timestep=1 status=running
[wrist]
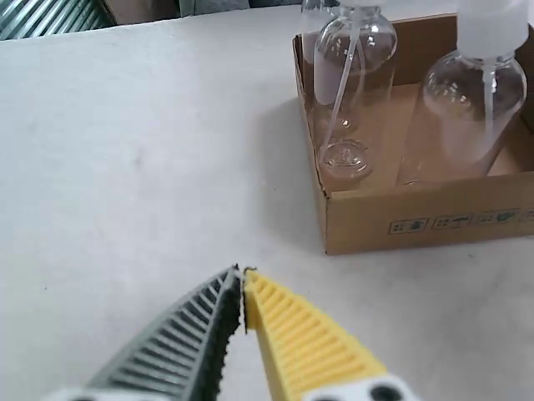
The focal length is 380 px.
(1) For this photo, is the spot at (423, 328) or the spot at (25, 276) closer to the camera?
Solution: the spot at (423, 328)
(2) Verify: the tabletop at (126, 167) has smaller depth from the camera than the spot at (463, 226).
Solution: no
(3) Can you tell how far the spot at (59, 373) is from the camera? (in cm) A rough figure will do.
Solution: 19 centimetres
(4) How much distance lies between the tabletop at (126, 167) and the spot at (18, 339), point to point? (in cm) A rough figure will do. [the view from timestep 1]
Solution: 13 centimetres
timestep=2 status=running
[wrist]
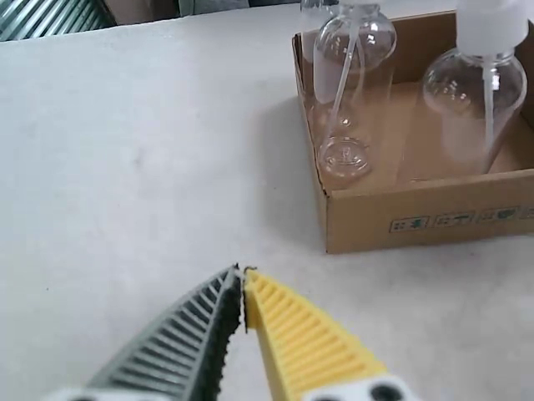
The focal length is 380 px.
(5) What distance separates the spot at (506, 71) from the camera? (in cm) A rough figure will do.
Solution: 16 centimetres
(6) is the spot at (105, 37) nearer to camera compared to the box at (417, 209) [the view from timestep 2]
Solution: no
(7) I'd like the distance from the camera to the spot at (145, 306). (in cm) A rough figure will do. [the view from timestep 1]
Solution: 21 centimetres
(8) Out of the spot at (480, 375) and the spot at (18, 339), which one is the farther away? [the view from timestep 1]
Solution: the spot at (18, 339)
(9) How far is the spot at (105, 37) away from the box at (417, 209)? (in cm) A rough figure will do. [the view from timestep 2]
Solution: 45 centimetres
